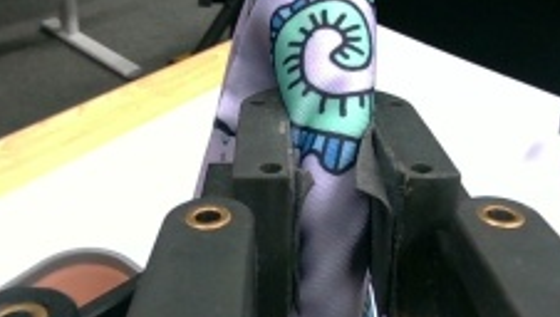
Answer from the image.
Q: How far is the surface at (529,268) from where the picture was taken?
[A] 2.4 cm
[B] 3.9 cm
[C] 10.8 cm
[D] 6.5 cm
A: D
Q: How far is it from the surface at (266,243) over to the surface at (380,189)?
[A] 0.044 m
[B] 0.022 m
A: B
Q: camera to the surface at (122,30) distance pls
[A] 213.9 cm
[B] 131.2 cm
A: A
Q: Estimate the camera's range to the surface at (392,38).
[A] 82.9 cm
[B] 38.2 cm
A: A
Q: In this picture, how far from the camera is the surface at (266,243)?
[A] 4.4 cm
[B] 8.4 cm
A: B
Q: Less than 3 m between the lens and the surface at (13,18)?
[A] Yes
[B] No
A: A
